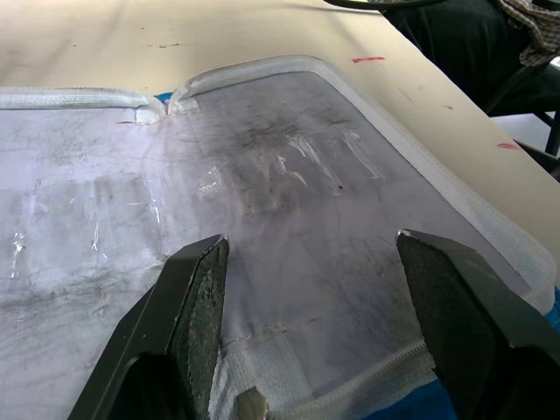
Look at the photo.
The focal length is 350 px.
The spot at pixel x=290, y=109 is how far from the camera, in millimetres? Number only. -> 152
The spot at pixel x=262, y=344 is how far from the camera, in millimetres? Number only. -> 85
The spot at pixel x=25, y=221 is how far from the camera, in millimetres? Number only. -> 104
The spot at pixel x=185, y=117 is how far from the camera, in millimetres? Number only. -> 148
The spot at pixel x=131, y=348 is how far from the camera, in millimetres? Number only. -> 56
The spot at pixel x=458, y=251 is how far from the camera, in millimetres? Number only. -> 73
